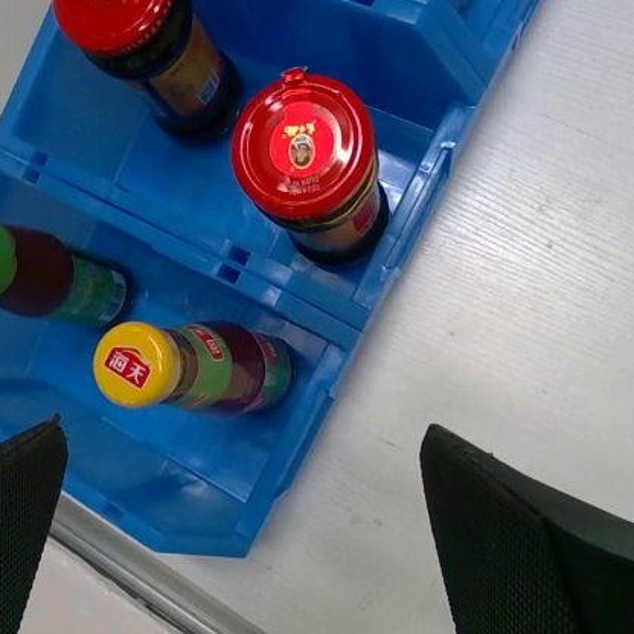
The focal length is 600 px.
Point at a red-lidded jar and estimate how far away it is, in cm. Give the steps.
Location: (305, 151)
Endpoints: (269, 217), (371, 119)
Span in the image = √((371 − 269)² + (217 − 119)²) = 141 px
True span ≈ 6.2 cm
Distance = focal length × true span / span in the image = 600 × 6.2 / 141 = 26.4 cm
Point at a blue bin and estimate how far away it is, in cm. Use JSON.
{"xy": [200, 488], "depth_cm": 40.6}
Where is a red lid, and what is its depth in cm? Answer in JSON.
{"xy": [108, 23], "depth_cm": 29.8}
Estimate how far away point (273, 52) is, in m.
0.40
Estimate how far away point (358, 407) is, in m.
0.40
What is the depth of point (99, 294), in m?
0.39
